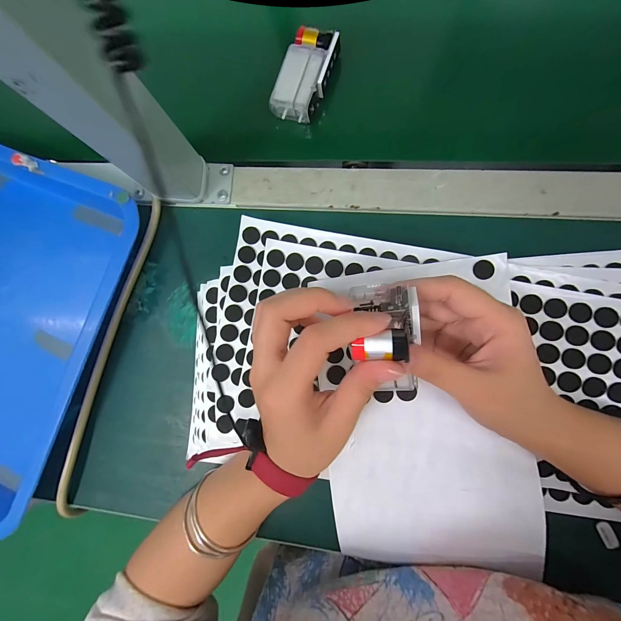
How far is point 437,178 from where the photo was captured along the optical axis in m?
0.259

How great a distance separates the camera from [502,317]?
0.157m

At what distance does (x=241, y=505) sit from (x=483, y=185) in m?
0.331

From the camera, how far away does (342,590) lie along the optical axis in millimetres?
217

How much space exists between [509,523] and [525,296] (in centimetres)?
17.1

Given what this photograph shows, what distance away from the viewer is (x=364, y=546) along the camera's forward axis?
0.231 m

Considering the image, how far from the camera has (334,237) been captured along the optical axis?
243 mm

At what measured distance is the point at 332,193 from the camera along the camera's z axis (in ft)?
0.883

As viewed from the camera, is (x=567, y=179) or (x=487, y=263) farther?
(x=567, y=179)

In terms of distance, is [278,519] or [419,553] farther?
[278,519]

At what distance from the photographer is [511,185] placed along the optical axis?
0.824ft

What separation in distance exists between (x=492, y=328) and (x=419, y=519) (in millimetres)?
165

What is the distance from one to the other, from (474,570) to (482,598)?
26mm

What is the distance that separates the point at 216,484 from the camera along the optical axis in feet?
0.743

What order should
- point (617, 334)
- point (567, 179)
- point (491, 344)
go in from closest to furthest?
point (491, 344), point (617, 334), point (567, 179)

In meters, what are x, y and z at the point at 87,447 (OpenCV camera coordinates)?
(-0.213, 0.131, 0.281)

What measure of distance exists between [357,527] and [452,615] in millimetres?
73

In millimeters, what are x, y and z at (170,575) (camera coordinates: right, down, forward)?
(-101, 191, 211)

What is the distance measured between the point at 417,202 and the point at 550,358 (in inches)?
6.35

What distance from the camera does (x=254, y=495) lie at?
235 millimetres

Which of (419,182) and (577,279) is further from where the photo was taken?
(419,182)

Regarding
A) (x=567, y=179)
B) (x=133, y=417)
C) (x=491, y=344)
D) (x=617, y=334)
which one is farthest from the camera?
(x=133, y=417)

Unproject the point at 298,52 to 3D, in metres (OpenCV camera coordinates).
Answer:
(-0.011, -0.233, 0.264)
